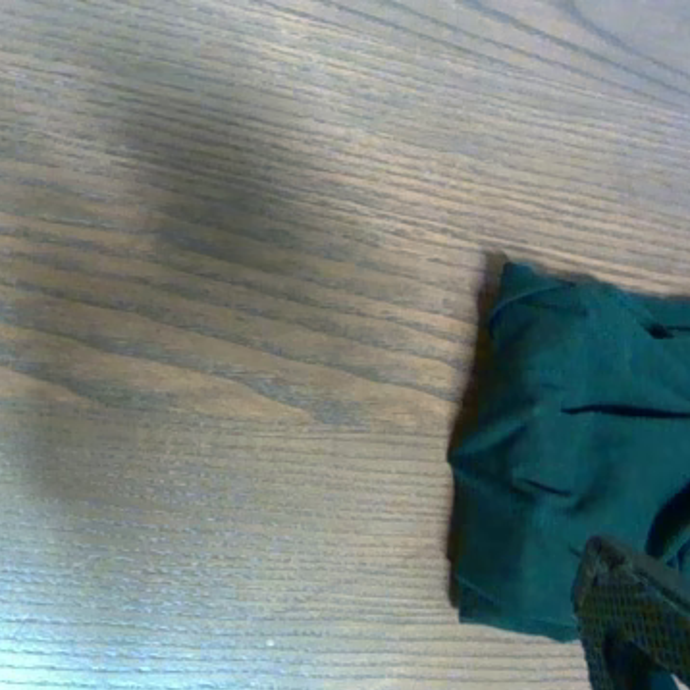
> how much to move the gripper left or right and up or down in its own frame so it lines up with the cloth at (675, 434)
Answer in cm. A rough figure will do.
right 19 and down 9
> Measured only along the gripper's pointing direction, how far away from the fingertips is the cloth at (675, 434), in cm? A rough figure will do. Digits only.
17
